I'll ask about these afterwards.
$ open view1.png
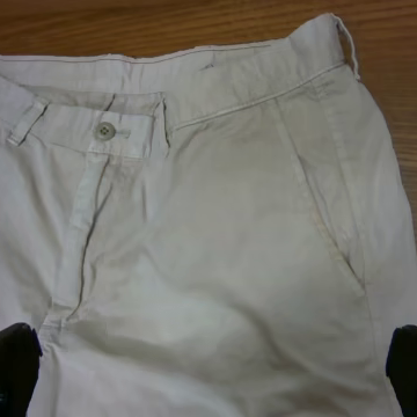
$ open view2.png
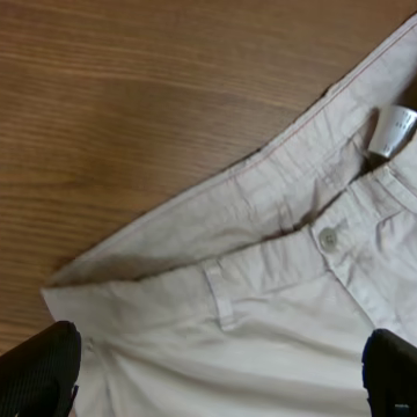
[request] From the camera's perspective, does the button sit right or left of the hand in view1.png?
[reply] left
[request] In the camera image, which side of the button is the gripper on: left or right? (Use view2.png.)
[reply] left
